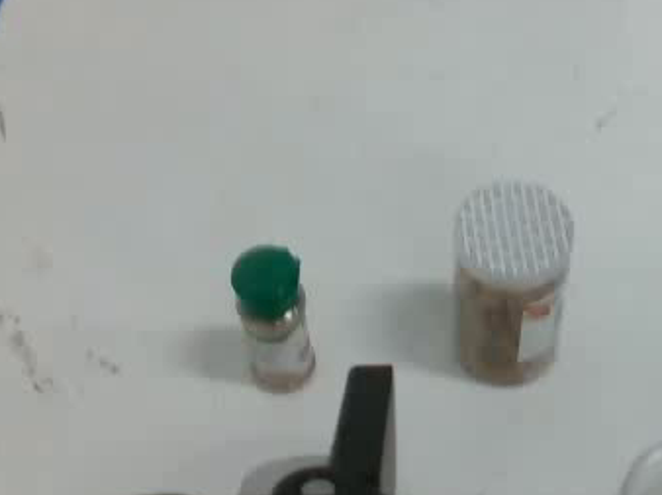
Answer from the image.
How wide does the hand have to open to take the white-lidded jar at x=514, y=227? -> about 0.060 meters
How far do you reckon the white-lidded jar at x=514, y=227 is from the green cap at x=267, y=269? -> about 0.132 meters
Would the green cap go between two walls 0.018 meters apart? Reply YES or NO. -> NO
